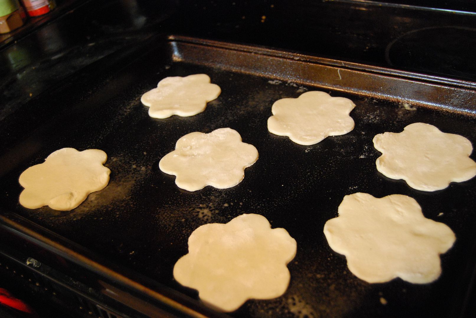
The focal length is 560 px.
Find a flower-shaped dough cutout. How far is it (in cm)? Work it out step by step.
Position in the image: (388, 238)
Opposite edges: (327, 221), (445, 251)
Apparent span = √((445 − 327)² + (251 − 221)²) = 122 px
Actual span ≈ 8.0 cm
Distance = focal length × actual span ÷ apparent span = 560 × 8.0 ÷ 122 = 36.7 cm
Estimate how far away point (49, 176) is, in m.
0.435
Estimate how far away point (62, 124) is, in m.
0.486
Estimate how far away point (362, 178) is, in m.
0.410
